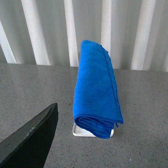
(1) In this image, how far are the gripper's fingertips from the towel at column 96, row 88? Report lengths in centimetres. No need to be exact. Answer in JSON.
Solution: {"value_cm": 24}
